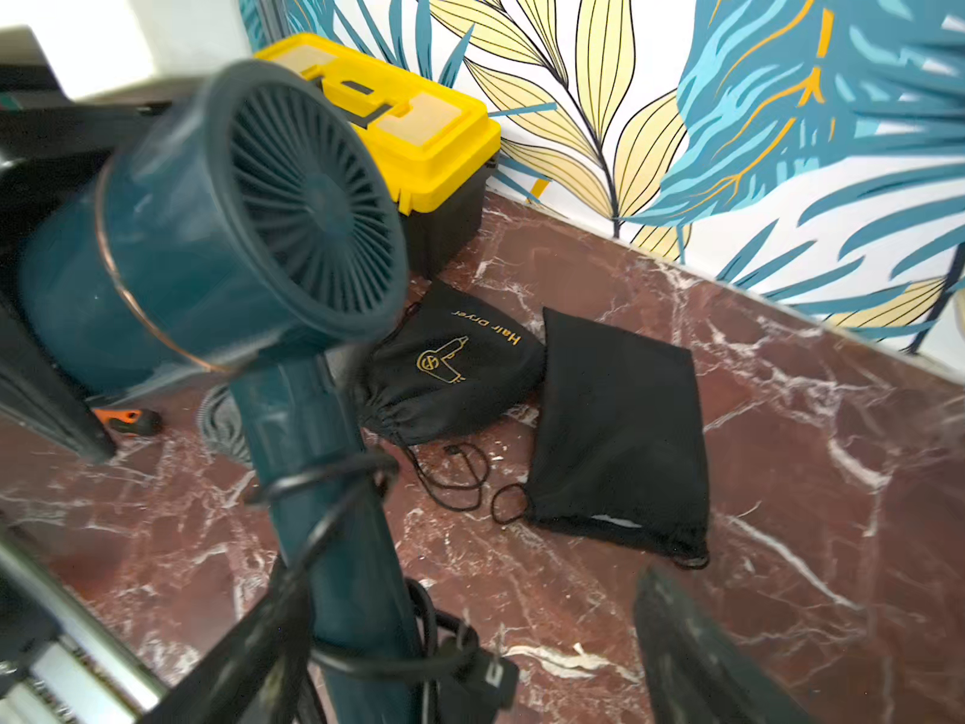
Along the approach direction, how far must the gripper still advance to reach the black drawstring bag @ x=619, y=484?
26.6 cm

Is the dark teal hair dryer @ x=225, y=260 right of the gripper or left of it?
left

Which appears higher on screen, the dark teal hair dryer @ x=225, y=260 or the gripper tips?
the dark teal hair dryer @ x=225, y=260

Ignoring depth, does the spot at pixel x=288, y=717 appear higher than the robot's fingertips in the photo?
no

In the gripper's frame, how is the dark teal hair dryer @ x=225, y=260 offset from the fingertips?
left 5.3 cm, up 6.6 cm, forward 2.3 cm

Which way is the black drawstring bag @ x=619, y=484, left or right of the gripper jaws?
right

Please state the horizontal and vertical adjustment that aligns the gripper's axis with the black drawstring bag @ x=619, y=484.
right 15.4 cm, down 21.5 cm

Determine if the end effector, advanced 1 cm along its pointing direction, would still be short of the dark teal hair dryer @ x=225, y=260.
yes

